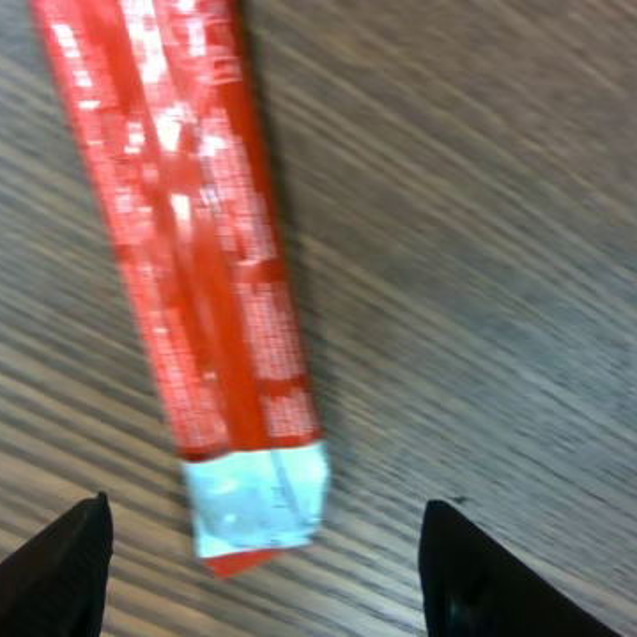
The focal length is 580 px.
How far is the red packet at (147, 53) from the end of the gripper fingers? (in cm) Just the number.
Answer: 7.8
